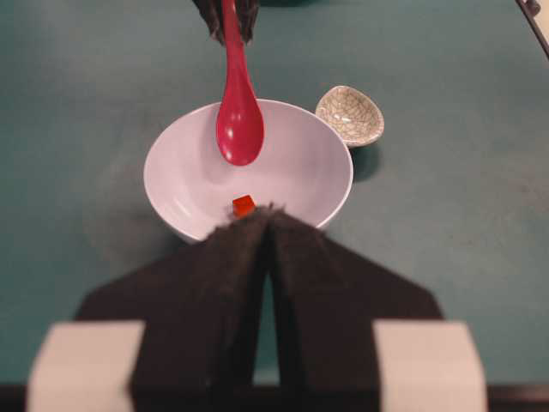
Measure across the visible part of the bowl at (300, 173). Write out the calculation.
True size ≈ 13.3 cm
Edge pixels: (144, 178), (350, 156)
Size in pixels = √((350 − 144)² + (178 − 156)²) = 207 px
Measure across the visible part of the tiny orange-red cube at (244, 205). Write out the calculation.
True size ≈ 1.5 cm
Edge pixels: (233, 210), (253, 202)
Size in pixels = √((253 − 233)² + (210 − 202)²) = 22 px
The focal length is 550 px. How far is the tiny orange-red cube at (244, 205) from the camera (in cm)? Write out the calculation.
Distance = focal length × true size / size in pixels = 550 × 1.5 / 22 = 37.5 cm
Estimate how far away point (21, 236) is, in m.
0.381
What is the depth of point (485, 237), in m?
0.384
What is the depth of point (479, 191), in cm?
41.3
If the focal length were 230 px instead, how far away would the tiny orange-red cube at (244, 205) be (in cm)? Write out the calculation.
Distance = focal length × true size / size in pixels = 230 × 1.5 / 22 = 15.7 cm
